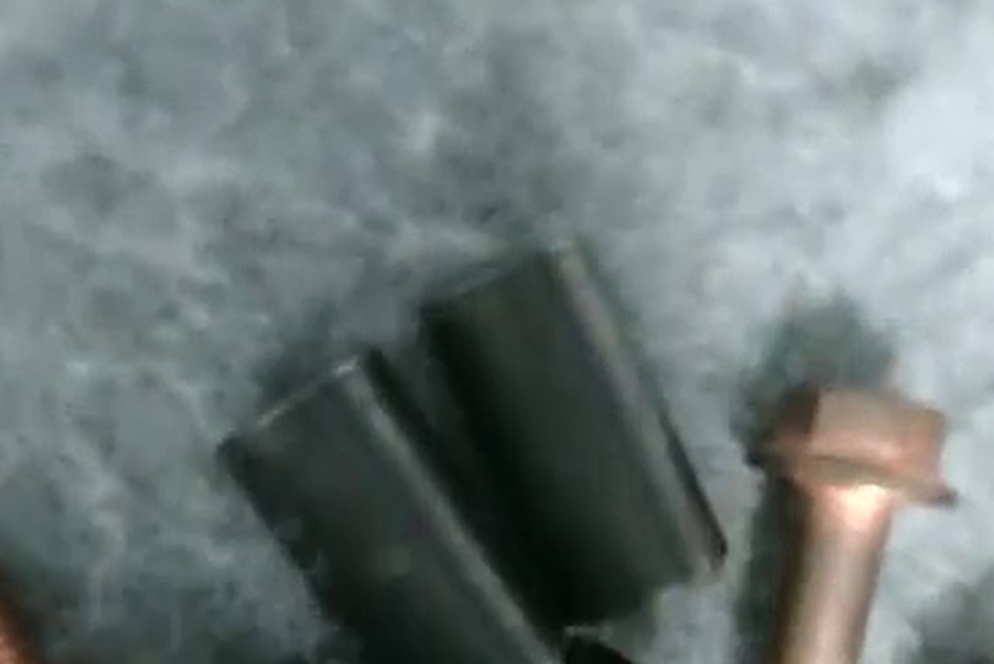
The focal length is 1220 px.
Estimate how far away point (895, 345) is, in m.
0.128
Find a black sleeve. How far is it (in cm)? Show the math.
Location: (375, 543)
Opposite edges: (321, 603), (480, 500)
Size in the image = √((480 − 321)² + (603 − 500)²) = 189 px
Real size ≈ 1.6 cm
Depth = focal length × real size / size in the image = 1220 × 1.6 / 189 = 10.3 cm
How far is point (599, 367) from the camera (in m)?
0.109
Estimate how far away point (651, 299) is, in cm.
12.3
